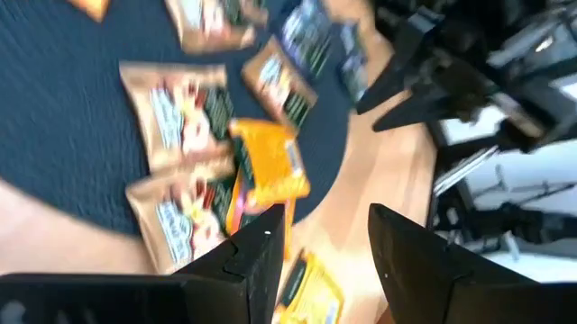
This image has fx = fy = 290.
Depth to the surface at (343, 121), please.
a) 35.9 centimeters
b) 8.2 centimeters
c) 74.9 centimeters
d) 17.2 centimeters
a
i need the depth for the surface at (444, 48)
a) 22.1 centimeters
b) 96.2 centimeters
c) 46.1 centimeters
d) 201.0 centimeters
a
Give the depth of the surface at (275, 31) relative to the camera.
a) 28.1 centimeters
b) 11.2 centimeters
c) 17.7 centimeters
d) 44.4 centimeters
a
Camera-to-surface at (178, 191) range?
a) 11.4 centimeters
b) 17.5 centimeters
b
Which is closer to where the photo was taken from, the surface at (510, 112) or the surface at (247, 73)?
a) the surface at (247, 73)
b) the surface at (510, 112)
b
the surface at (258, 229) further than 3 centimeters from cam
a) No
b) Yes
b
